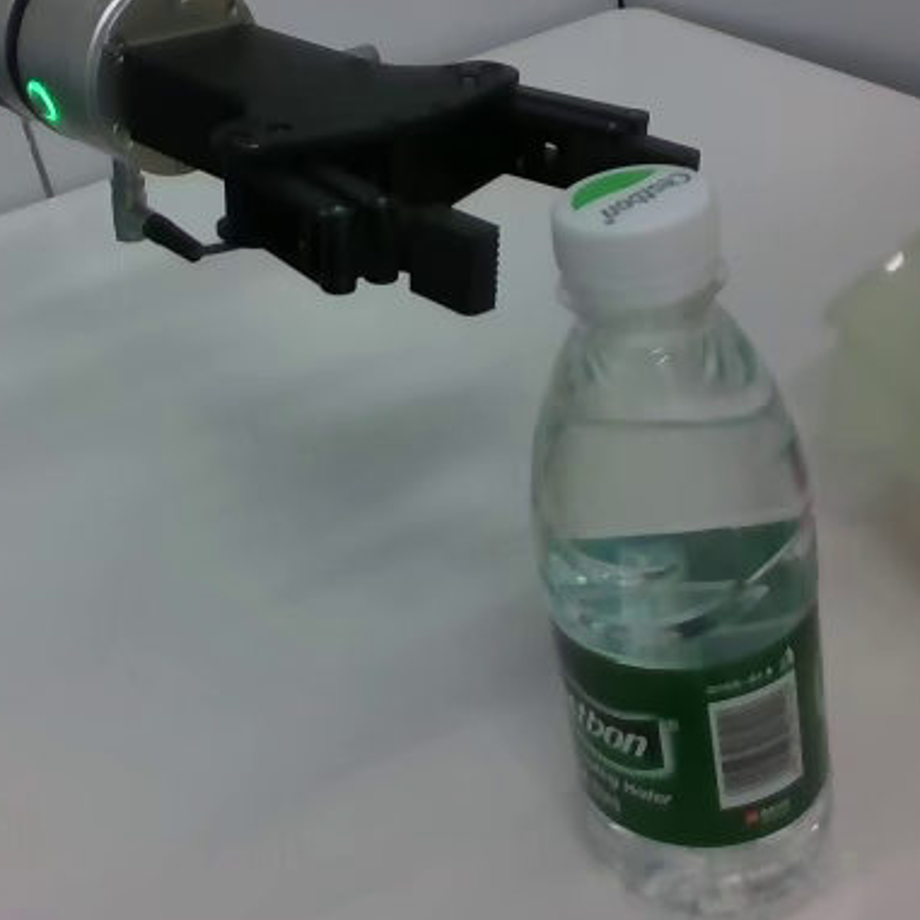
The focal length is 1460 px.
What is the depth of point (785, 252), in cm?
63.5
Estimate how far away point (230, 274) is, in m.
0.735
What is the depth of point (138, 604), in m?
0.510
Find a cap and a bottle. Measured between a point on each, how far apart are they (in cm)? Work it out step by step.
Cap: pixel (636, 233), depth ≈ 27.8 cm
Bottle: pixel (672, 493), depth ≈ 30.2 cm
Gap in the image plane ≈ 5.3 cm
Depth gap = 30.2 − 27.8 = 2.4 cm
Distance = √(gap in the image plane² + depth gap²) = √(5.3² + 2.4²) = 5.8 cm
